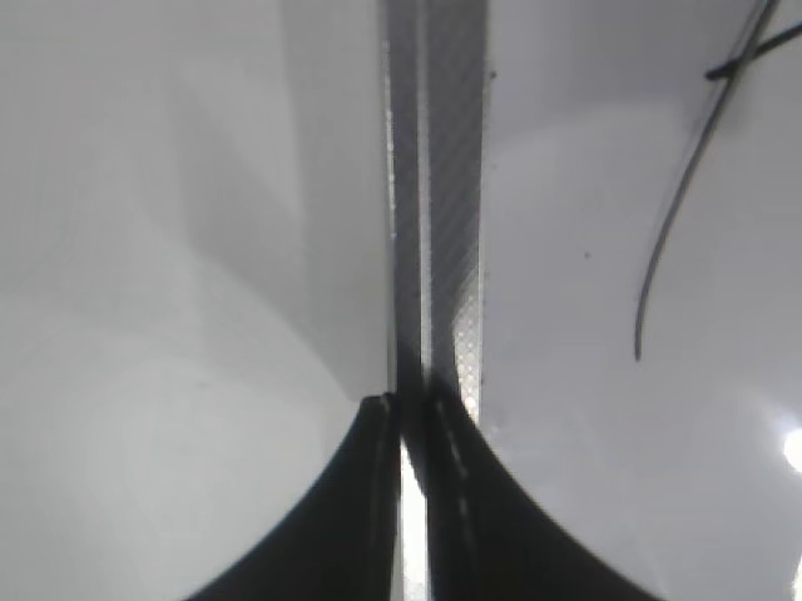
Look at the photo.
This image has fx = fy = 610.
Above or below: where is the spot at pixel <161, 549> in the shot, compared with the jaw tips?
below
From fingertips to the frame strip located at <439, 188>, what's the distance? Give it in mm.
56 millimetres
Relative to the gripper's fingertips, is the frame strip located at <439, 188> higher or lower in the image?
higher
